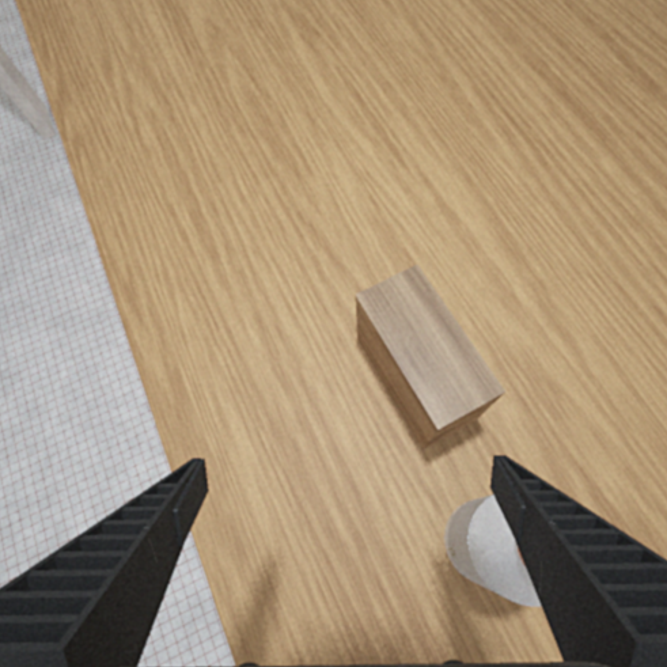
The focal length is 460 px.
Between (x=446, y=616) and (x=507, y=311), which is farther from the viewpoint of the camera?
(x=507, y=311)

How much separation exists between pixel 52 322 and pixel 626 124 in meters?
1.261

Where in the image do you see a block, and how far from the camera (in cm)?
(424,356), 30.3 cm

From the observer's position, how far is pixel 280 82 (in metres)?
0.526

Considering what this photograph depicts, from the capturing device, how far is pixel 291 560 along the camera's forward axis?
0.332 metres

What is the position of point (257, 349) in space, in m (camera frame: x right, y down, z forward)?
(-0.065, 0.015, 0.399)

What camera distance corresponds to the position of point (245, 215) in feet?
1.498

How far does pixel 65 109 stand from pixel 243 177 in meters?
0.230

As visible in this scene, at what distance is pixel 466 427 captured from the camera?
0.361 m

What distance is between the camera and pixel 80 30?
1.906ft

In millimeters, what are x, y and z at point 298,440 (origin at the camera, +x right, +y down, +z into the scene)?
(-28, 86, 366)

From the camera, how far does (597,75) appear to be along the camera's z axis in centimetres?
50.2

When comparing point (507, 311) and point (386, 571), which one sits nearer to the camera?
point (386, 571)

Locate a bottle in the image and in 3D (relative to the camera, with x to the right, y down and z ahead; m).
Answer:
[488,550], at (0.080, 0.112, 0.230)

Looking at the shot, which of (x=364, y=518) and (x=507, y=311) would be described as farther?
(x=507, y=311)

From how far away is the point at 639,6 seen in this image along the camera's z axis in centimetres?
54.2

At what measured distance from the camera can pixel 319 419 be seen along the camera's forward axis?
0.372 meters

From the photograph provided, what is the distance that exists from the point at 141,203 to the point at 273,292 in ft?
0.567

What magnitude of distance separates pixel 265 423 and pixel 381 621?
0.166m
